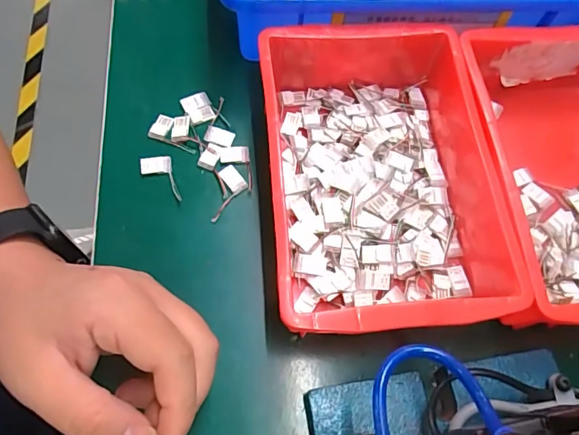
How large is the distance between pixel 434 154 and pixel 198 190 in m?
0.165

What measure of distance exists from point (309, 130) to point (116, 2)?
0.188 metres

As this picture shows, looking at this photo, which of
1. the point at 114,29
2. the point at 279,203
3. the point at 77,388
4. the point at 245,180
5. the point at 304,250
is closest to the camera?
the point at 77,388

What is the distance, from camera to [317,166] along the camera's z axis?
32.1cm

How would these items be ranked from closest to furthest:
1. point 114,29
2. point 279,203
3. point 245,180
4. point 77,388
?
point 77,388 < point 279,203 < point 245,180 < point 114,29

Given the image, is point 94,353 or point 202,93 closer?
point 94,353

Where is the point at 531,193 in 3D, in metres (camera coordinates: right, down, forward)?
(0.167, -0.017, 0.328)

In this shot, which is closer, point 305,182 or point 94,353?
point 94,353

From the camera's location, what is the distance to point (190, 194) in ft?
1.046

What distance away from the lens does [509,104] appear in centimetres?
35.5

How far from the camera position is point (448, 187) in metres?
0.322

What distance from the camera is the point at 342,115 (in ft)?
1.113

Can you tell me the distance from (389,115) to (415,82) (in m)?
0.038

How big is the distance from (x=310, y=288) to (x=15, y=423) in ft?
0.801

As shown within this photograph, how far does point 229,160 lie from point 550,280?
0.729 ft

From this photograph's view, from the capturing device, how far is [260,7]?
0.298 metres

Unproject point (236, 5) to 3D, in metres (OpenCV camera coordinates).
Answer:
(-0.034, -0.134, 0.301)

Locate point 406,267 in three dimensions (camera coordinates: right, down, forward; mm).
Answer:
(73, 31, 297)

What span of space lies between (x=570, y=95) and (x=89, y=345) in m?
0.369

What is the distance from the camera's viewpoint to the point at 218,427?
0.268 meters

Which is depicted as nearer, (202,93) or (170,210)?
(170,210)

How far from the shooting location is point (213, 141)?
0.335 metres

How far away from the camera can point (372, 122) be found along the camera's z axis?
1.103ft
